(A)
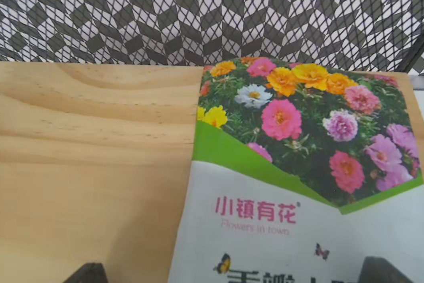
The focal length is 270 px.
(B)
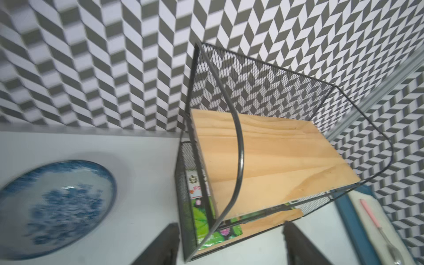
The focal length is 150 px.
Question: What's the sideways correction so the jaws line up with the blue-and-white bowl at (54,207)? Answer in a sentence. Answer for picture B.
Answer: The left/right displacement of the blue-and-white bowl at (54,207) relative to the tool tip is 23.7 cm to the left.

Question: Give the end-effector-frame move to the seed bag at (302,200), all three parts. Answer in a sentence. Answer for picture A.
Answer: I can touch the seed bag at (302,200) with my fingertips by moving 3.5 cm to the right, 0.8 cm up and 2.3 cm forward.

